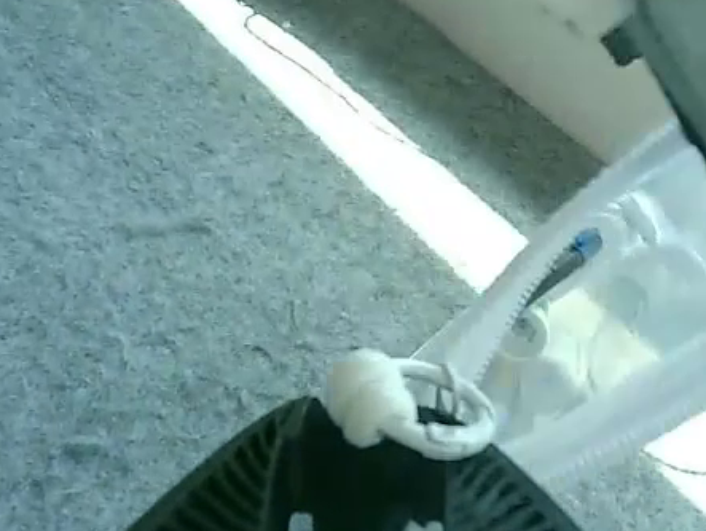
- Ranking pixel (129, 397) and pixel (510, 522) by distance from the camera, which comes out farther? Answer in JSON.
- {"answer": "pixel (129, 397)"}
- please estimate depth for pixel (466, 126)
(in cm) Answer in JSON.
- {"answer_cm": 48.7}
- Pixel (510, 522) is how far from pixel (129, 397) in cm? Answer in JSON.
- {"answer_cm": 21.7}
- Say whether pixel (142, 281) is located less than 20 cm from the camera that shot this. Answer in JSON.
- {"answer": false}
- Find the real distance, not the image one, between pixel (566, 93) and pixel (133, 283). (in cm) Answer in JSON.
- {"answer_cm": 35.1}
- Guess how far pixel (523, 498) is from the lens. (in cm) Answer in JSON.
- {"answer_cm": 9.7}
- Let me check the distance from pixel (142, 281) to pixel (523, 498). (in cm) Answer in JSON.
- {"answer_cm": 25.2}
